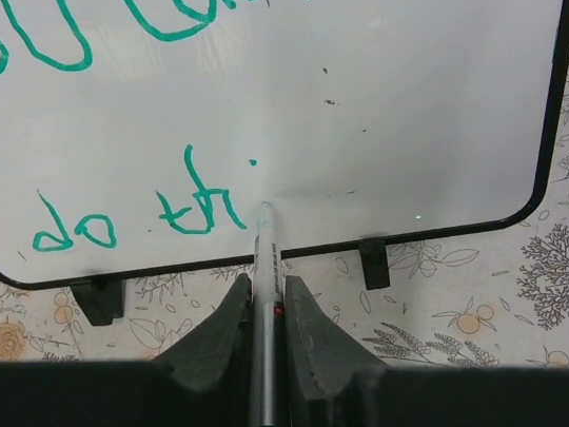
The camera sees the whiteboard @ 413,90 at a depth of 19.4 cm.
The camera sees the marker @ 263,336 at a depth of 11.1 cm.
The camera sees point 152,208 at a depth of 22.9 cm.
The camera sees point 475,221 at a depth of 23.4 cm.
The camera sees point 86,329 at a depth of 27.4 cm.
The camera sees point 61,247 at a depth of 24.6 cm.
